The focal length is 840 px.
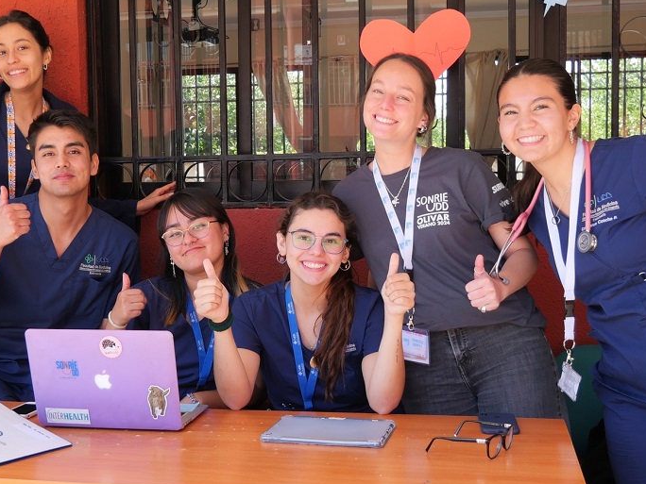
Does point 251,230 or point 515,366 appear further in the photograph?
point 251,230

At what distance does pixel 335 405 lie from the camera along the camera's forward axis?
225 centimetres

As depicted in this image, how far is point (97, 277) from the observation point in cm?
271

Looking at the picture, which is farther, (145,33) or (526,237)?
(145,33)

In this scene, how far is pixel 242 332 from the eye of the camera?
225cm

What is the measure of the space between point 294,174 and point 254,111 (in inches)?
12.0

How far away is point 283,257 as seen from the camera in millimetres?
2513

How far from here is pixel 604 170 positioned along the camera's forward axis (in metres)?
2.09

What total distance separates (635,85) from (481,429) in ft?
6.17

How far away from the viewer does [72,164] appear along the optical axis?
8.62 ft

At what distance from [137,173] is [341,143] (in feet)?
2.67

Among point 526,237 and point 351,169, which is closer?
point 526,237

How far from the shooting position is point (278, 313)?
7.51 feet

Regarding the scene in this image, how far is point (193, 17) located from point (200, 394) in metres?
1.61

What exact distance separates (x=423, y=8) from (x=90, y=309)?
187 centimetres

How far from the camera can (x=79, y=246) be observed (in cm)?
269

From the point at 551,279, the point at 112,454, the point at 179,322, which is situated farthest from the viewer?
the point at 551,279

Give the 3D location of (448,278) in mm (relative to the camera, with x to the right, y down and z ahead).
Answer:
(336, 100, 2275)

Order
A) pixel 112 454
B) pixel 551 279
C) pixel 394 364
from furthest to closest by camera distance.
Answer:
pixel 551 279
pixel 394 364
pixel 112 454

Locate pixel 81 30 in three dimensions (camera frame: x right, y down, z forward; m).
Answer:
(-0.92, -0.81, 3.15)

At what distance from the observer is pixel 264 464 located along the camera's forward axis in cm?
166

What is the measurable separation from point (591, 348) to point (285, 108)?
1440mm

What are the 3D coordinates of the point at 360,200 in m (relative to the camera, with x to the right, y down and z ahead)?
(0.11, -0.12, 2.42)
